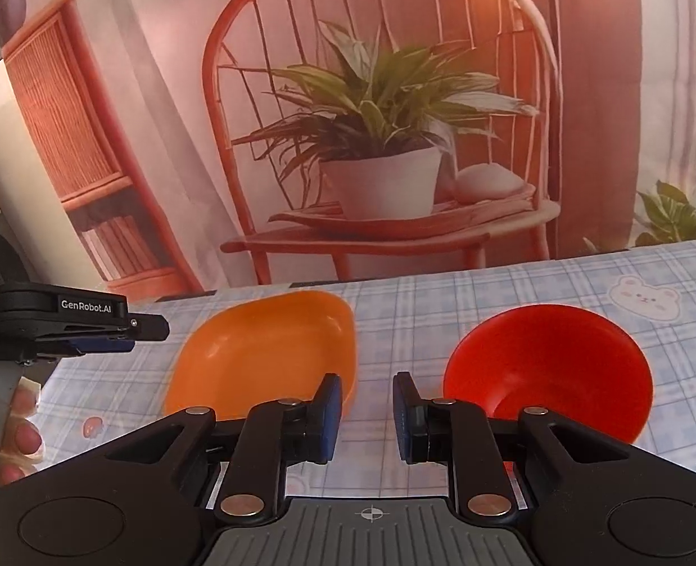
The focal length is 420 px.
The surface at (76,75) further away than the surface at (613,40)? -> yes
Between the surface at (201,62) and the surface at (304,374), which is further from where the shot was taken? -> surface at (201,62)
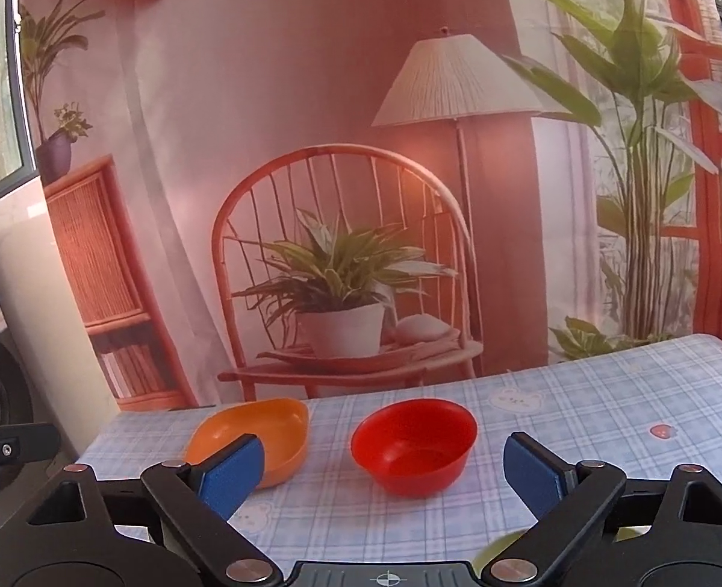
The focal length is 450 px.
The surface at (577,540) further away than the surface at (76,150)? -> no
